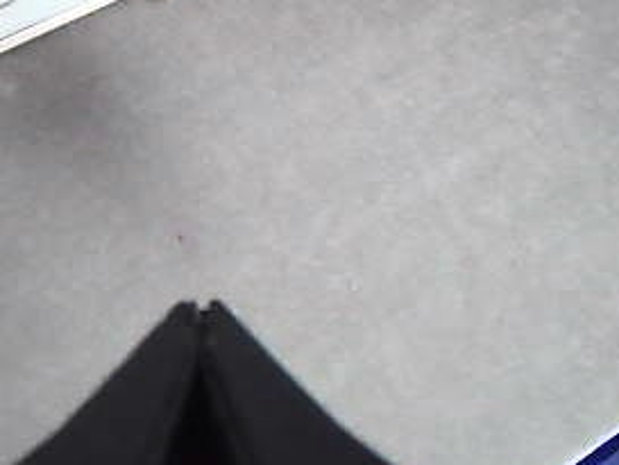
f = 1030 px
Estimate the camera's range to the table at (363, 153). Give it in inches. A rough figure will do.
Approximately 17 in
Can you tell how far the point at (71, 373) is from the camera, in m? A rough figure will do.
Approximately 0.39 m
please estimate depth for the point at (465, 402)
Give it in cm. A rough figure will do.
Approximately 41 cm
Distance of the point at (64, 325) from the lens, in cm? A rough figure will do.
Approximately 39 cm
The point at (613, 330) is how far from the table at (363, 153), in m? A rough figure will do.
Approximately 0.12 m
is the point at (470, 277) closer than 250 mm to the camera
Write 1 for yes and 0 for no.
0
